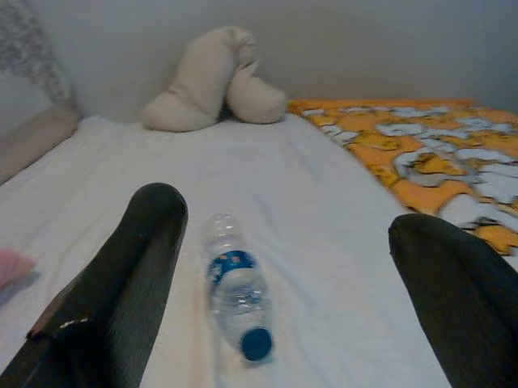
The real width of the blue cap is roughly 2.9 centimeters.
Of the pair the pink cloth and the blue cap, the one farther out is the pink cloth.
